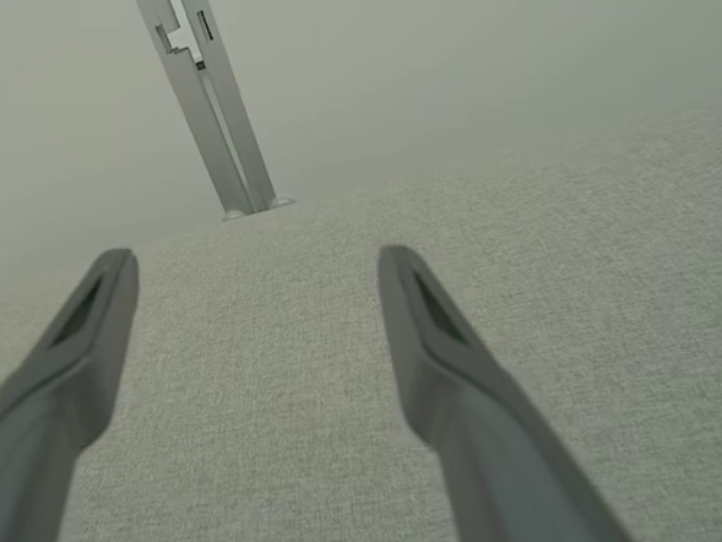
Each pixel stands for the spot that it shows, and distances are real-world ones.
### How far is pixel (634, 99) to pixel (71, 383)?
About 795 mm.

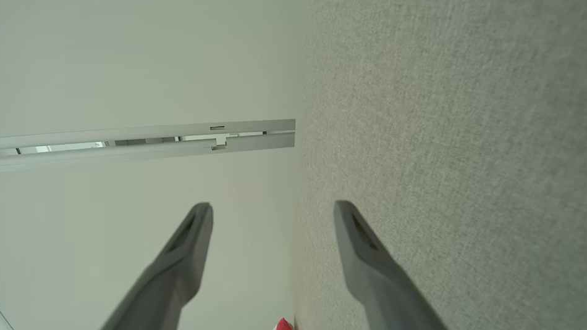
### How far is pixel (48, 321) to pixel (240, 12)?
About 1152 mm.

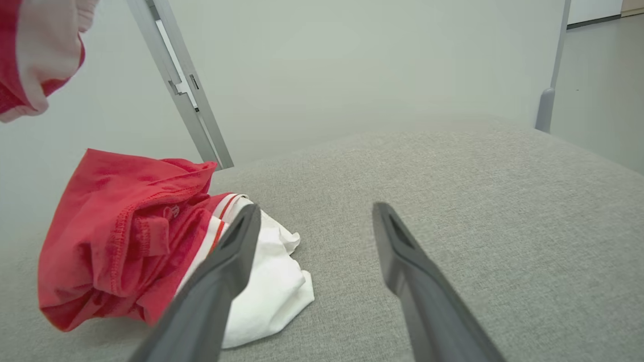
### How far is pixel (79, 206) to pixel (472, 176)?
About 370 mm.

